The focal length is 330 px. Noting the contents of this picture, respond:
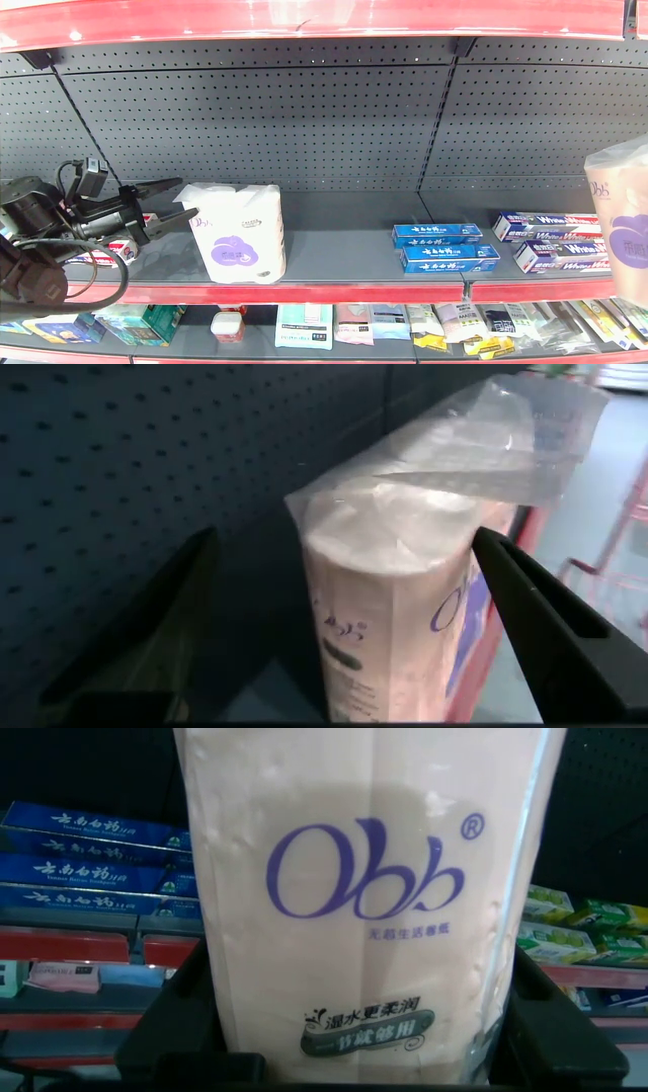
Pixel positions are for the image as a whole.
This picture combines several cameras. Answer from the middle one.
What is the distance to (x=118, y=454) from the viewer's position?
0.306 m

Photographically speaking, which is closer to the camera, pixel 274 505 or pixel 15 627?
pixel 15 627

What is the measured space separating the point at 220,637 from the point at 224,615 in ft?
0.085

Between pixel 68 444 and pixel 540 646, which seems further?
pixel 68 444

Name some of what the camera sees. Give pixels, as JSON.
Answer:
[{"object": "pack", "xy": [405, 566]}]

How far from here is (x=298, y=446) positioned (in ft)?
1.601

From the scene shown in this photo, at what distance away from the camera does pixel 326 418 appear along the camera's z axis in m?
0.521

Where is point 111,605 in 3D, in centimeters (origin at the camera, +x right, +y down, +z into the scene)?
(-21.8, 5.4, 34.6)

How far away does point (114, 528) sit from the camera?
12.68 inches

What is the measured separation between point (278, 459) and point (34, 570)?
295 mm

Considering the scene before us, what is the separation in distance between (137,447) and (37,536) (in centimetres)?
11.3

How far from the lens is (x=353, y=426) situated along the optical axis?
1.909 ft

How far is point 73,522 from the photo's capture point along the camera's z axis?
0.968ft

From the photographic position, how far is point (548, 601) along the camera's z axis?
0.290ft

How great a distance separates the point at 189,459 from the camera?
14.18 inches

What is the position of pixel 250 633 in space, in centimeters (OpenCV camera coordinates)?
(-7.1, 8.1, 33.5)

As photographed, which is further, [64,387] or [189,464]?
[189,464]

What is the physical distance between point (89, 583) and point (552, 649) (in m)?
0.370
